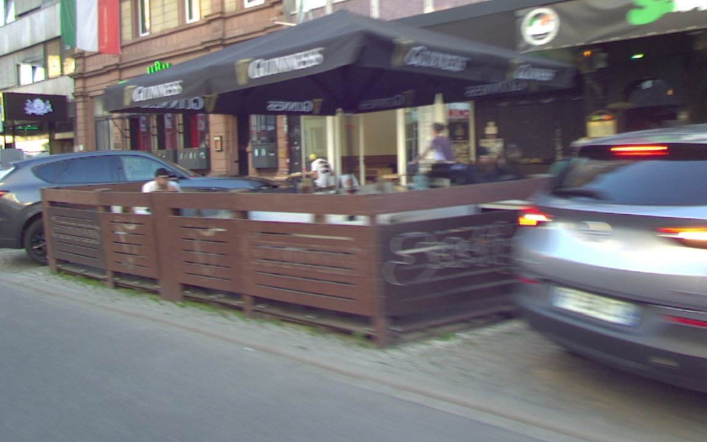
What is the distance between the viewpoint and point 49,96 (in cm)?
2543

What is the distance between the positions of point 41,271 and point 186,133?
10609mm

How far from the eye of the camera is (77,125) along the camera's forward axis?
2383cm

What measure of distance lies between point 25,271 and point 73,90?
53.6 ft

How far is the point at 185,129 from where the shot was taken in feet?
63.8

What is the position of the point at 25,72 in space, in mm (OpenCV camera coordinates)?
(-14639, -6491, 27508)

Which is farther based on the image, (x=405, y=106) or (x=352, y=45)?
(x=405, y=106)

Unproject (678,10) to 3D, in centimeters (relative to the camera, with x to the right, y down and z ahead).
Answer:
(419, -264, 757)

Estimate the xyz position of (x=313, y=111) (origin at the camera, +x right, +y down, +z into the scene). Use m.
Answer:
(-0.63, -1.68, 9.59)

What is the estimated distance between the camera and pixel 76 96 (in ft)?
77.0

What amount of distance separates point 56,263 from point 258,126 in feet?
27.1

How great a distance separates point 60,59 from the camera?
82.4ft

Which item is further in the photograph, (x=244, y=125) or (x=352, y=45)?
(x=244, y=125)

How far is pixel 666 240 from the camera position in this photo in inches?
118

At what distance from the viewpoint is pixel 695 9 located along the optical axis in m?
7.32

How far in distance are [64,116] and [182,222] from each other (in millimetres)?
20123

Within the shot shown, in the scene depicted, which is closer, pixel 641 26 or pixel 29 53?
pixel 641 26

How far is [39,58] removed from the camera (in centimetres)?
2624

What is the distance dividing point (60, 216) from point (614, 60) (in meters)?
8.95

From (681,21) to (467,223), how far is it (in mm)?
4722

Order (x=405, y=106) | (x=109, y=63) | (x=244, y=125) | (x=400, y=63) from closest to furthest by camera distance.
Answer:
(x=400, y=63) → (x=405, y=106) → (x=244, y=125) → (x=109, y=63)

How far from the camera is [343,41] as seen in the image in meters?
4.49

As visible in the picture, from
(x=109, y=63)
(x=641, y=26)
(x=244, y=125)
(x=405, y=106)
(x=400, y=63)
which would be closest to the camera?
(x=400, y=63)
